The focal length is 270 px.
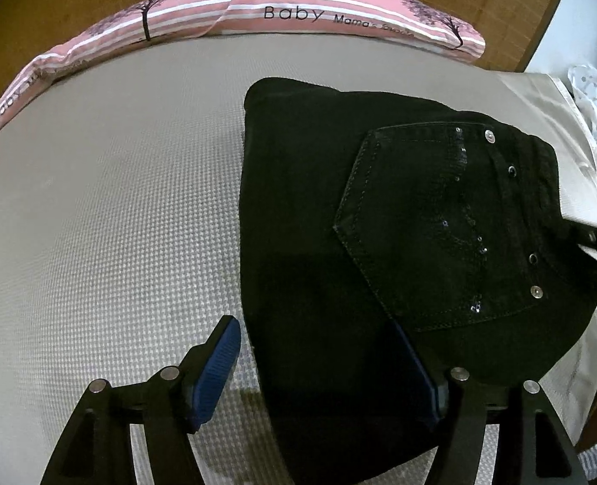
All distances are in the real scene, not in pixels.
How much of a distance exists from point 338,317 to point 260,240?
2.05 inches

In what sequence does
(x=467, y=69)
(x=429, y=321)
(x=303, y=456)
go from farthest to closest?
(x=467, y=69) > (x=429, y=321) > (x=303, y=456)

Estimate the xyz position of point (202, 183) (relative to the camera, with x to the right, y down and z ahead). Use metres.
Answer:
(-0.066, -0.040, 0.173)

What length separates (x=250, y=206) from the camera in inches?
5.40

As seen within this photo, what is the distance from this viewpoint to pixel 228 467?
0.09 metres

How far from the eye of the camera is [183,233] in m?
0.15

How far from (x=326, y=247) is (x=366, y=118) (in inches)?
3.45

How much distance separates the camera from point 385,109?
15.3 centimetres

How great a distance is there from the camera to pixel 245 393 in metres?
0.11

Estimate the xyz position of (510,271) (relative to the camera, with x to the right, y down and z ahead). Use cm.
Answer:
(12.3, 1.6, 12.0)

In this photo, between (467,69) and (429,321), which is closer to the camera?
(429,321)

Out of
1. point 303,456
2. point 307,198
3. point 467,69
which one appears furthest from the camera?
point 467,69

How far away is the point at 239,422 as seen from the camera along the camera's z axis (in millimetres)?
105

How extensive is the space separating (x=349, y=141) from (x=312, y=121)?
26mm

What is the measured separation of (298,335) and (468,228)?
11.1cm

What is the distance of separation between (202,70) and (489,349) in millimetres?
371

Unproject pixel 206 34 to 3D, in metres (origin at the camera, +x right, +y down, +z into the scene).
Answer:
(-0.155, -0.337, 0.319)

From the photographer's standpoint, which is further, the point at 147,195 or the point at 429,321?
the point at 147,195

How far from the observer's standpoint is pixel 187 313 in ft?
0.43

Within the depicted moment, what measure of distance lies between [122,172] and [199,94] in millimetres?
116

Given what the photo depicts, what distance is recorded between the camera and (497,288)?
11.7 centimetres

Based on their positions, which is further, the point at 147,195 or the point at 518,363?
the point at 147,195

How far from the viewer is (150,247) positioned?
0.15m
